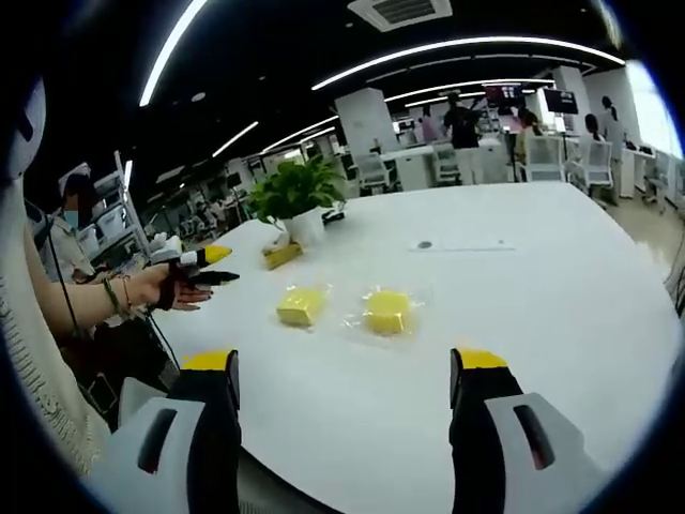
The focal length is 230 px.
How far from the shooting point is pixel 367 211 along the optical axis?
3.359ft

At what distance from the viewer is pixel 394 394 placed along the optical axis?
0.262m

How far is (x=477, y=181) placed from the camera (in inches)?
95.89

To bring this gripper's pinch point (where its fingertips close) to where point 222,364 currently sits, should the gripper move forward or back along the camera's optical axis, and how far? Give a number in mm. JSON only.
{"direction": "back", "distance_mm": 43}

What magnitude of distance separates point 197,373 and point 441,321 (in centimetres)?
36.6

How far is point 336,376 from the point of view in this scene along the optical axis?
1.049ft

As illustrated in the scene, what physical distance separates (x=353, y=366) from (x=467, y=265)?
33.0 cm

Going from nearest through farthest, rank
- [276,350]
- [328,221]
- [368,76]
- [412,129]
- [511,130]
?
[276,350] → [328,221] → [511,130] → [368,76] → [412,129]

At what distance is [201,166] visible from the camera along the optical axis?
4767mm

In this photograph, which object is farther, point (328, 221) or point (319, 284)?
point (328, 221)

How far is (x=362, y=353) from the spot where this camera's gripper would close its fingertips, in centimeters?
24.7

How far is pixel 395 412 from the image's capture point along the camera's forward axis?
0.773 feet

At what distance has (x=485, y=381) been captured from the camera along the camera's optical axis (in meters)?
0.065

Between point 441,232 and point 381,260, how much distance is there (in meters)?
0.209

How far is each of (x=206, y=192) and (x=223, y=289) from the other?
5.571 metres

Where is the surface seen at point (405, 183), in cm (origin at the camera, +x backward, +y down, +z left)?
(-310.8, -101.1, -89.1)

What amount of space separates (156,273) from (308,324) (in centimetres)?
33.1

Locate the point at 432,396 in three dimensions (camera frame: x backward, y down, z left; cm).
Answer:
(-23.7, 19.0, -11.7)

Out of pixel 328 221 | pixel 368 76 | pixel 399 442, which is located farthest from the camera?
pixel 368 76

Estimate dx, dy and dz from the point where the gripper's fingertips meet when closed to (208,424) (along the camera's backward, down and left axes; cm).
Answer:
(7.9, 0.2, 5.7)

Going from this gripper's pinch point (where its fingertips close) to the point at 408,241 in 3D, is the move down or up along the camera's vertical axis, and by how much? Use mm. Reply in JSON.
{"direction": "up", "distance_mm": 89}

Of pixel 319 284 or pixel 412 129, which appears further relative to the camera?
pixel 412 129

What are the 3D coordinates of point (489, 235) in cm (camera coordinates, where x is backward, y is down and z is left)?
(-52.6, -4.9, -39.9)

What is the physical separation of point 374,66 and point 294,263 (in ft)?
16.599

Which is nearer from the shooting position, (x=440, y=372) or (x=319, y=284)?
(x=440, y=372)

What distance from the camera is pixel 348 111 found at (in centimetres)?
498.3

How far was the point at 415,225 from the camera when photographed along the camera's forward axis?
728 millimetres
